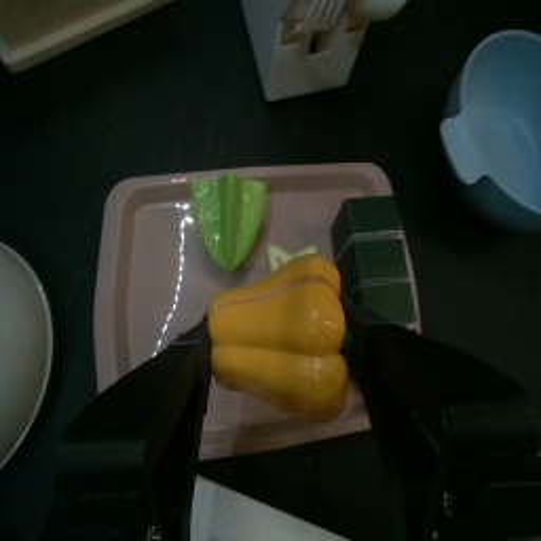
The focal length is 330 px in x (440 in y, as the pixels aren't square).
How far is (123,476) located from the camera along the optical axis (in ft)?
0.227

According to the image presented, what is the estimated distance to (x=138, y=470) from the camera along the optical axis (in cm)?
6.9

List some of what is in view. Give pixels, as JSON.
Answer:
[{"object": "squash", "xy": [282, 347]}, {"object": "dark green blocks", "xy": [383, 254]}, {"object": "pink tray", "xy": [148, 265]}]

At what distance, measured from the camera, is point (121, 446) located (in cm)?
7.0

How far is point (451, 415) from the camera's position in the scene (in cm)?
7.3

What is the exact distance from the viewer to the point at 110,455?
0.070 metres
